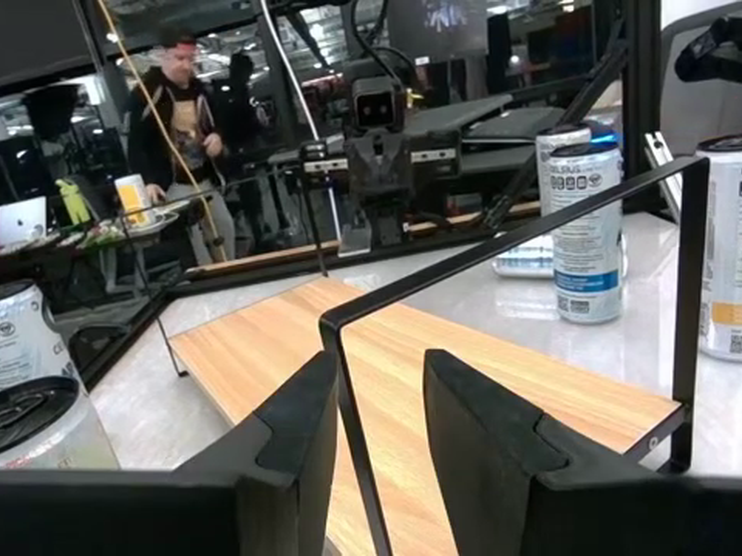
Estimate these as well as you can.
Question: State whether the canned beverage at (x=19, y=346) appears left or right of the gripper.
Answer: left

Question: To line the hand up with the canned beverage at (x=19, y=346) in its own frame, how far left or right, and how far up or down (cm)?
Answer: left by 24.0 cm, down by 11.3 cm

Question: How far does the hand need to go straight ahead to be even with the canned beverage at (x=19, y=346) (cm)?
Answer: about 23.0 cm

